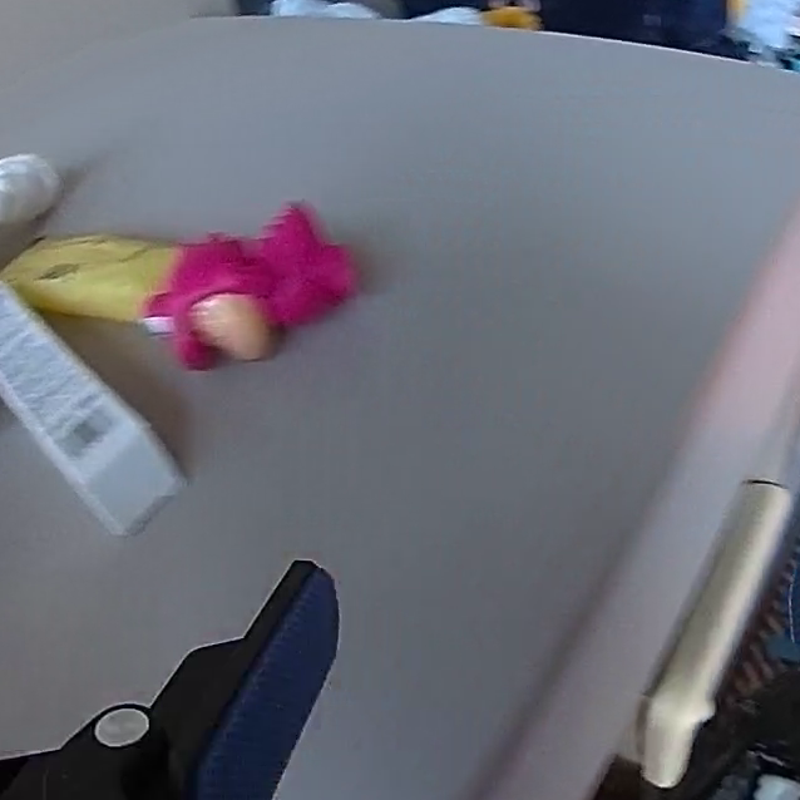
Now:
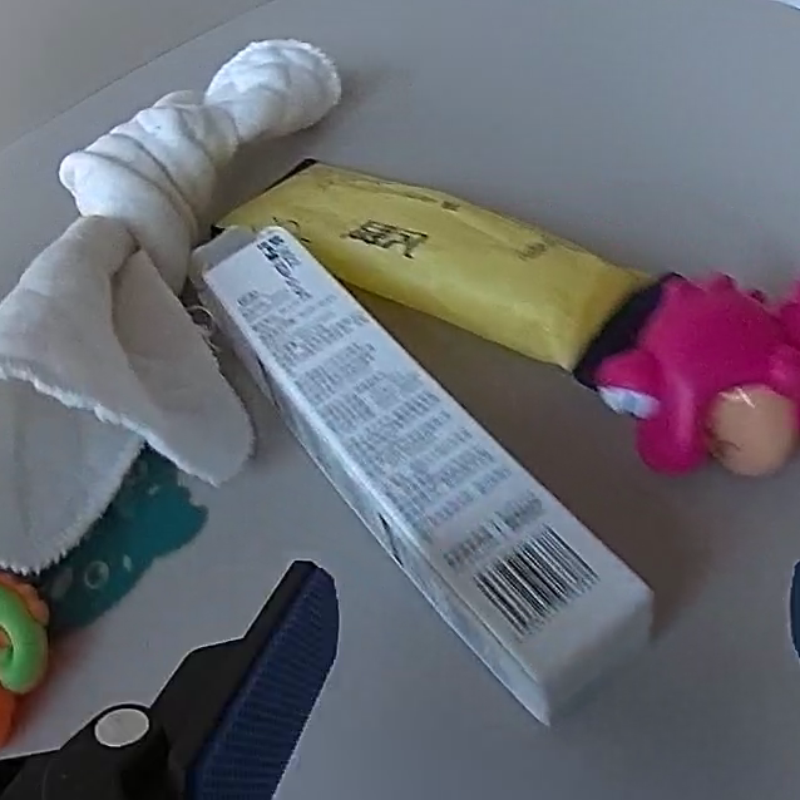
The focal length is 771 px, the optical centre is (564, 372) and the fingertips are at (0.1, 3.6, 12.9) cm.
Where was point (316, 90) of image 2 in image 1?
[35, 186]
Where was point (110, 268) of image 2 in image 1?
out of view
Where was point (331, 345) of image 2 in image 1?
[12, 340]
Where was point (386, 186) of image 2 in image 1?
[73, 240]
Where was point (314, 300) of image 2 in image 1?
[5, 318]
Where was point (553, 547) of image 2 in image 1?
[97, 416]
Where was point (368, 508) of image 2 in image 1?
[29, 428]
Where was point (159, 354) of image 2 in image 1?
out of view
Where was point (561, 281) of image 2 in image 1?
[147, 268]
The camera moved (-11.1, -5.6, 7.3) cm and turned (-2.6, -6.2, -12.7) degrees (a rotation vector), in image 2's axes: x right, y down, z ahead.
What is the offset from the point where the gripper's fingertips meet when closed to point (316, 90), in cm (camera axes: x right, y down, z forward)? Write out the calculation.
Match in image 1: (35, 186)
Lens distortion: too large to triangulate
Depth by eye ≈ 25.6 cm
Right of the camera ≈ -9.0 cm
Down from the camera ≈ -10.2 cm
From the fingertips = (right, down, depth) - fingertips = (-9.0, -10.2, 25.6) - (0.1, 3.6, 12.9) = (-9.1, -13.8, 12.7) cm
Would closing now pinch that exact spot? no
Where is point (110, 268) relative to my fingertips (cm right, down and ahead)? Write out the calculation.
Match in image 1: out of view, so can't triangulate
Depth by eye ≈ 16.5 cm
Right of the camera ≈ -11.2 cm
Down from the camera ≈ -2.6 cm
From the fingertips = (right, down, depth) - fingertips = (-11.2, -2.6, 16.5) - (0.1, 3.6, 12.9) = (-11.3, -6.2, 3.6) cm
Would closing now pinch that exact spot? no
